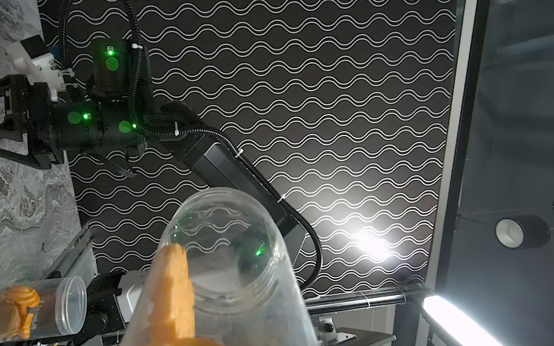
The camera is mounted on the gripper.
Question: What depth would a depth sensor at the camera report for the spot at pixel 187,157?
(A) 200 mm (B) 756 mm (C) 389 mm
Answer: (C) 389 mm

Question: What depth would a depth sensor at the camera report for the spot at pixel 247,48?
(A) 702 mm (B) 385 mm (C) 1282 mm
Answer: (A) 702 mm

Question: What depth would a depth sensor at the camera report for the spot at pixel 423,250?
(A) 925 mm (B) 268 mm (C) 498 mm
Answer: (A) 925 mm

